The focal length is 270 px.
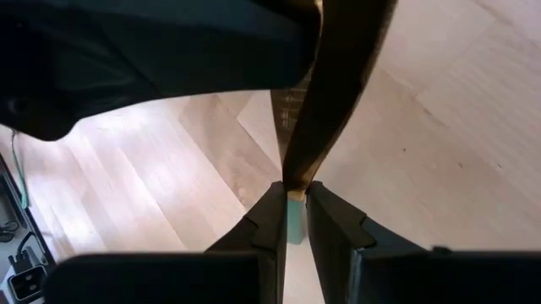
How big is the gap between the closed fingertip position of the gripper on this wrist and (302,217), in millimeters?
84

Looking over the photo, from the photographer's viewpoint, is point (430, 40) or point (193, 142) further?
point (193, 142)

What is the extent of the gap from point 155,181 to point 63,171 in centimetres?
21.7

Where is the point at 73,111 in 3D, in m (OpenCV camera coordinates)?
(-0.061, -0.013, 0.085)

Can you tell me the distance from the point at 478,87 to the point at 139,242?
0.337 metres

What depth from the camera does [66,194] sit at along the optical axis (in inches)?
15.81

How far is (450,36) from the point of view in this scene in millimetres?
133

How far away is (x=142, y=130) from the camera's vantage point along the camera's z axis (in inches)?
10.94

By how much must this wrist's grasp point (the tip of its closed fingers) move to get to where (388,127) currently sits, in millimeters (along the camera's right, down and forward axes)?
(56, -33, 44)

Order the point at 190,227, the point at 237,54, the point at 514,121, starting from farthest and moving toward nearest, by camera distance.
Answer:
1. the point at 190,227
2. the point at 514,121
3. the point at 237,54

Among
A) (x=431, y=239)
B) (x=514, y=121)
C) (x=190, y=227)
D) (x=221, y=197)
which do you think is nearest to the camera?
(x=514, y=121)

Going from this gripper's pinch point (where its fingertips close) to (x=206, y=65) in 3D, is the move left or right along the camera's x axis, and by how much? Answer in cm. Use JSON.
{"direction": "left", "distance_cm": 2.3}

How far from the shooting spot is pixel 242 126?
20.9cm

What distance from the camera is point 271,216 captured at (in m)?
0.075

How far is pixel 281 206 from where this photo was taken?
3.24 inches

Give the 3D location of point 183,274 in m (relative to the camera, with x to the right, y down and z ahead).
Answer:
(-0.011, 0.015, 0.034)

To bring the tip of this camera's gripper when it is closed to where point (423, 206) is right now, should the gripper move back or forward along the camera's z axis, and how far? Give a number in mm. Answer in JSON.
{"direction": "forward", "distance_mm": 40}

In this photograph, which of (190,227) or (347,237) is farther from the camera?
(190,227)

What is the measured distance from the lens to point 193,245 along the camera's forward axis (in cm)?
25.9

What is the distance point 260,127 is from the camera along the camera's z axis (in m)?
0.200

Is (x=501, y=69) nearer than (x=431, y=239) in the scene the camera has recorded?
Yes

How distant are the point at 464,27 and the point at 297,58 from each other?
12.4cm

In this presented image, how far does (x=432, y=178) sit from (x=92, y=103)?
15.5 centimetres

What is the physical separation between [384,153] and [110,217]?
0.332 m

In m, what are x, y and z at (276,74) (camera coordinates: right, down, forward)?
(0.001, -0.016, 0.056)

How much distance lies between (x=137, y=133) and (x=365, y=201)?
23.3 centimetres

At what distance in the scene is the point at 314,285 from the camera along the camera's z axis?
19.3 centimetres
